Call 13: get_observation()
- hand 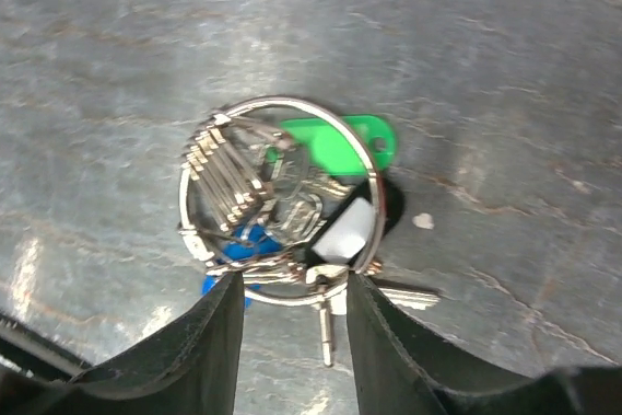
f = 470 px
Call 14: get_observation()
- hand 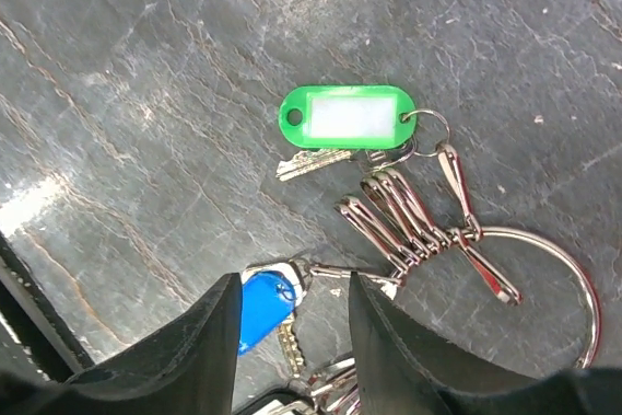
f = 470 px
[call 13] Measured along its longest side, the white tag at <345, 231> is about 2.9 centimeters.
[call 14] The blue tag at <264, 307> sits 19.0 centimeters from the camera.
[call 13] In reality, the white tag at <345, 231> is 1.5 centimeters wide.
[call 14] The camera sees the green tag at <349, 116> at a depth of 16.5 centimeters.
